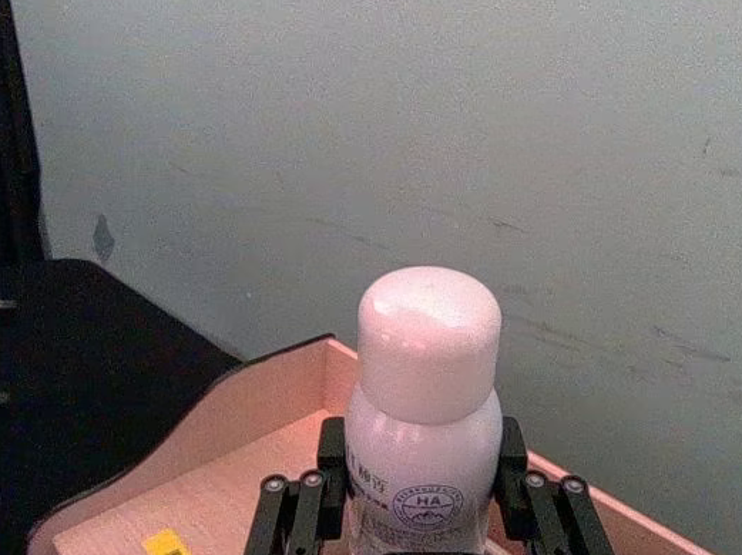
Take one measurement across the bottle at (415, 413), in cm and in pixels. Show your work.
Physical size ≈ 3.8 cm
Edges: (346, 413), (500, 413)
Apparent size = 500 - 346 = 154 px
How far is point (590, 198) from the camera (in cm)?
32.1
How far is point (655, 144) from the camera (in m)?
0.29
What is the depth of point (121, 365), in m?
0.57
